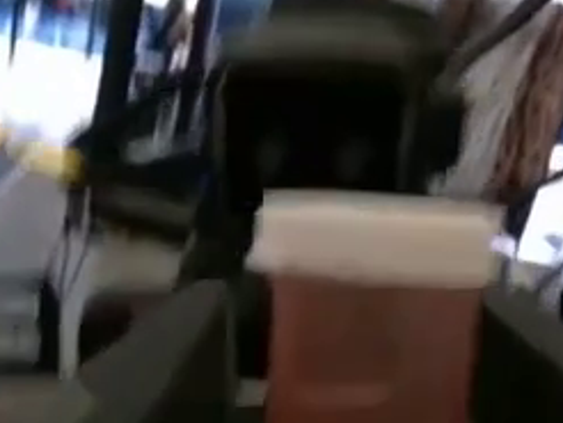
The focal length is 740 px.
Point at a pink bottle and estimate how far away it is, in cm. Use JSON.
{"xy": [378, 264], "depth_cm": 7.7}
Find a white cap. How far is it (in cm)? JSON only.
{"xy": [337, 234], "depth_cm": 7.7}
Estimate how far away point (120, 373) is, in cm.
7.6
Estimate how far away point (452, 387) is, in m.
0.08
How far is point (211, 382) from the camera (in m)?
0.09
